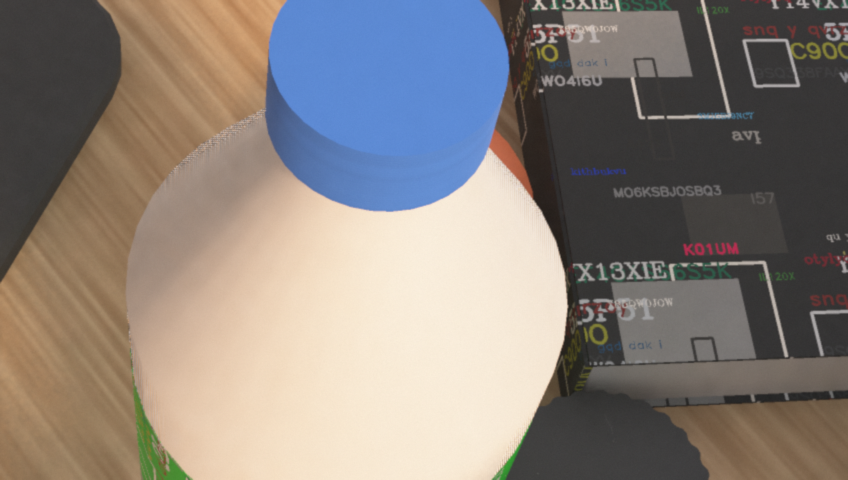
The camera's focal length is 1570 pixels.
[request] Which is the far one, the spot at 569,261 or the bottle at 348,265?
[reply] the spot at 569,261
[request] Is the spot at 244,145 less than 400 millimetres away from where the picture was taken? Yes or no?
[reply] yes
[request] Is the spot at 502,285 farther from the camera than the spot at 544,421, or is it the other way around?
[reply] the spot at 544,421
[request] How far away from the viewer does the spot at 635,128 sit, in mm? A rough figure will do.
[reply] around 405 millimetres
